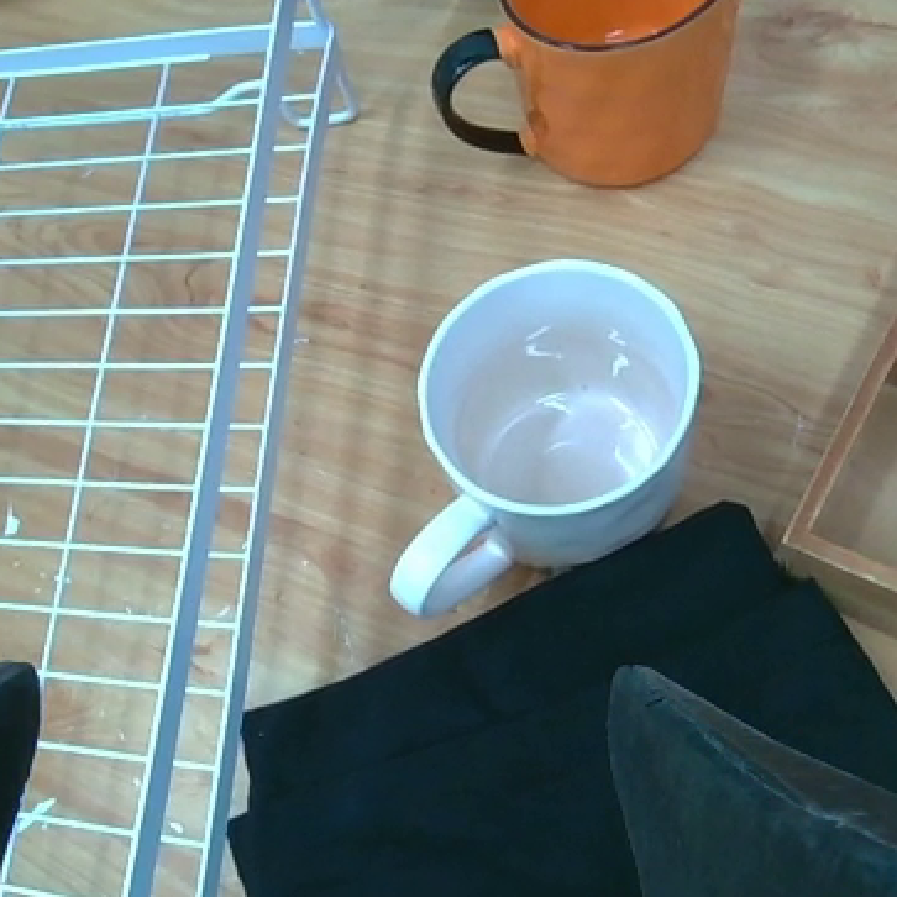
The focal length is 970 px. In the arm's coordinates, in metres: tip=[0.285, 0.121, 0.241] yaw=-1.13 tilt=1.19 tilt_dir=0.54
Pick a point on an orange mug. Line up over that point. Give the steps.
Orange mug: pixel (619, 58)
Spot straight below the gripper: (485, 794)
Error right in the image ≈ 0.065 m
Error up in the image ≈ 0.247 m
Image right, in the arm's axes = (cos(yaw), sin(yaw)) = (cos(-1.13), sin(-1.13)) = (0.427, -0.904)
Image up, in the arm's axes = (-sin(yaw), cos(yaw)) = (0.904, 0.427)
Move = error right · image right + error up · image up = 0.065 · (0.427, -0.904) + 0.247 · (0.904, 0.427) = (0.251, 0.047) m
New position = tip + move = (0.285, 0.121) + (0.251, 0.047) = (0.536, 0.168) m
Distance to move = √(0.251² + 0.047²) = 0.255 m
Lined up before moving (within 0.02 m)? 0.255 ≥ 0.02, so no
